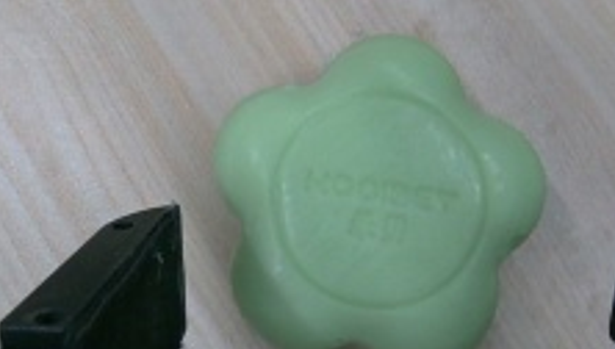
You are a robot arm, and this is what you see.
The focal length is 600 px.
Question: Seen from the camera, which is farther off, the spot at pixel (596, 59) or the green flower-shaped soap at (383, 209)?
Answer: the spot at pixel (596, 59)

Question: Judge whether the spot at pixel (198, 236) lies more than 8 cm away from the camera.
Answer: yes

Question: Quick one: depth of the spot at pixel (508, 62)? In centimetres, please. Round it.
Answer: about 15 cm

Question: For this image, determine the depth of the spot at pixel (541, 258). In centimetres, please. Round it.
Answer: about 14 cm

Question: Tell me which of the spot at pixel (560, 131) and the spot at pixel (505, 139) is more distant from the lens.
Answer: the spot at pixel (560, 131)

